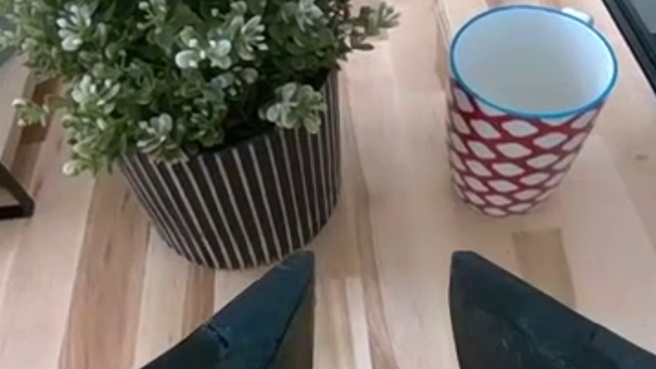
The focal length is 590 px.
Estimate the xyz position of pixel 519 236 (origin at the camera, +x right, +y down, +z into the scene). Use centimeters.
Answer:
(11.8, 3.2, 36.4)

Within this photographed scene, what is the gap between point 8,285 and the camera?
37.0 cm

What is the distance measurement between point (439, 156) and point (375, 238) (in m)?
0.079

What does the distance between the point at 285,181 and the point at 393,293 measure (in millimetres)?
97

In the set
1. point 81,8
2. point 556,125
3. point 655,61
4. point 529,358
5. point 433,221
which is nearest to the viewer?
point 529,358

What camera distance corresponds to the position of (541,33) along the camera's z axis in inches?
12.86

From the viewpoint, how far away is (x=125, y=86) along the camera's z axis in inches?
9.32

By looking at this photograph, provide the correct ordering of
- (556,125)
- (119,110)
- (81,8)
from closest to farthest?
(81,8), (119,110), (556,125)

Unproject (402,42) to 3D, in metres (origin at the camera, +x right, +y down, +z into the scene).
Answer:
(0.061, -0.114, 0.475)

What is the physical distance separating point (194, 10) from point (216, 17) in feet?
0.037

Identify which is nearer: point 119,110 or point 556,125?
point 119,110

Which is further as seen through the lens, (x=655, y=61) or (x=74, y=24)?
(x=655, y=61)

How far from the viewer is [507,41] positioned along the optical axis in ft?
1.085

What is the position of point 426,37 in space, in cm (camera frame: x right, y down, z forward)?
(8.0, -12.0, 47.8)

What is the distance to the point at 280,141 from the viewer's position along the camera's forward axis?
0.925 feet

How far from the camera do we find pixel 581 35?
31.5cm

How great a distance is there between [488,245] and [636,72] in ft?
0.644

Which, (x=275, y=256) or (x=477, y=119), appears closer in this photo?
(x=477, y=119)

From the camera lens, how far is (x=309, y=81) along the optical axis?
290mm

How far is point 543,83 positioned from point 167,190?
0.712 feet

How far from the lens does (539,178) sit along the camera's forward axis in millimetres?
334

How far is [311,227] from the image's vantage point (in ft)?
1.193

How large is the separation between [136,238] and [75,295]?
0.161 feet
